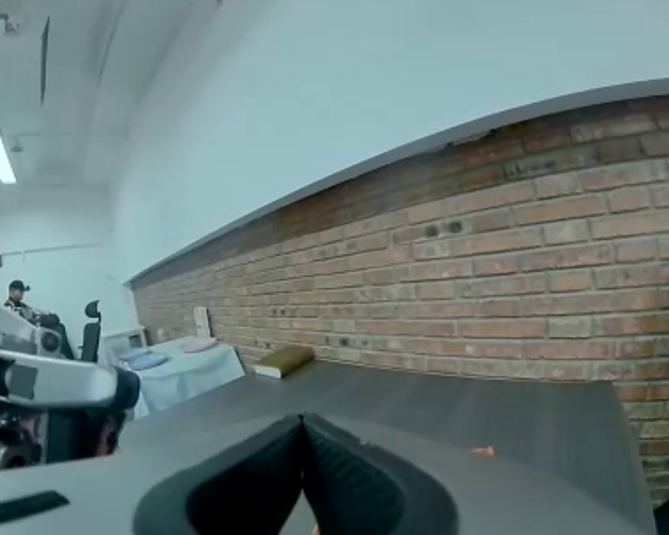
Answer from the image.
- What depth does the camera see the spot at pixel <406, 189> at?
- 80.1 cm from the camera.
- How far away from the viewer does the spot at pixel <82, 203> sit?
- Roughly 293.3 cm from the viewpoint.
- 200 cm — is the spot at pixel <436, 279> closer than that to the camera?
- Yes.
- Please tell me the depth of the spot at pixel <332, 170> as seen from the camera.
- Looks like 80.2 cm.
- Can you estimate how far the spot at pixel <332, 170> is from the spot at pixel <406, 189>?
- Looks like 23.3 cm.
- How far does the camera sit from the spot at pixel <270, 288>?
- About 124.9 cm from the camera.
